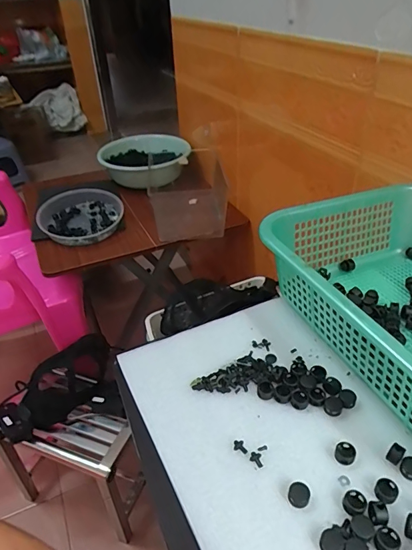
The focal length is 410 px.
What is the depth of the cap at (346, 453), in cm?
36.2
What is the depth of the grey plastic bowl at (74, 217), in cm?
113.5
